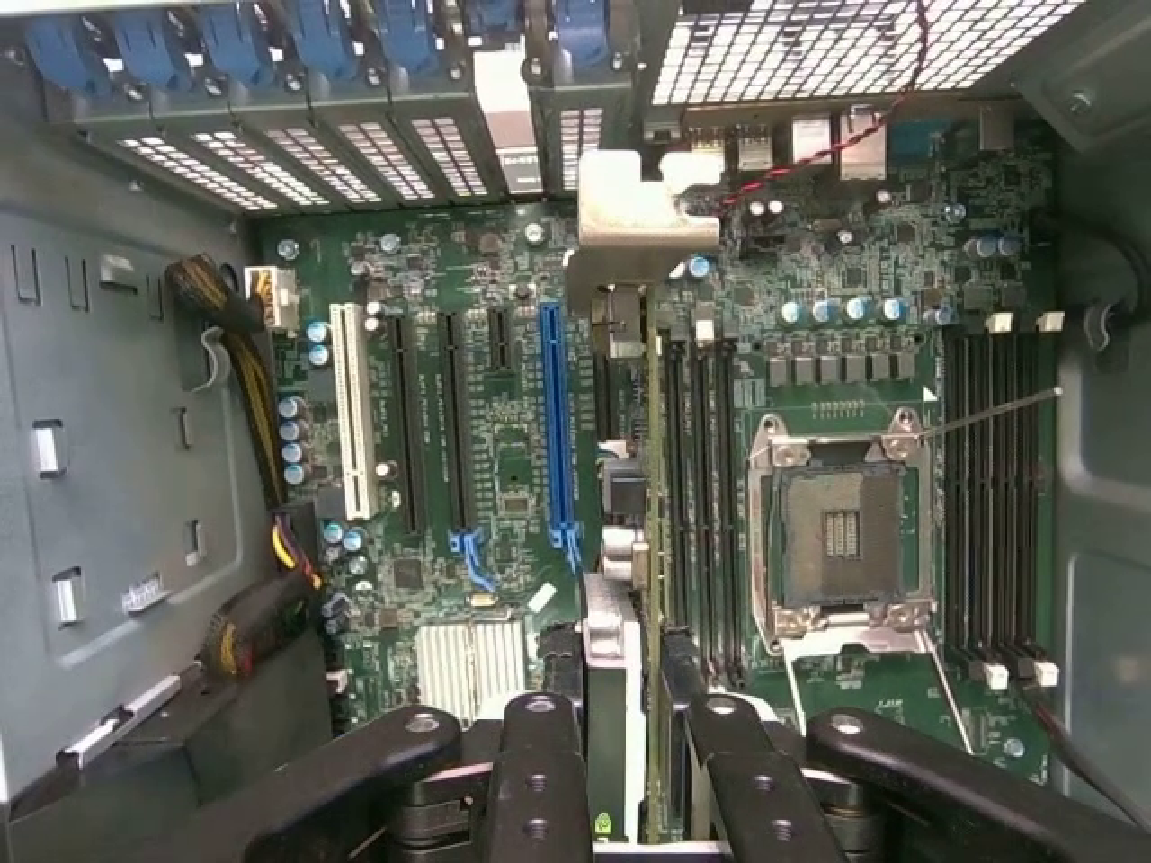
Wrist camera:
[request] In the real world, how wide is the empty processor socket in cm?
[reply] 7.7 centimeters.
[request] How far is the empty processor socket from where the picture was taken in cm?
[reply] 29.4 centimeters.
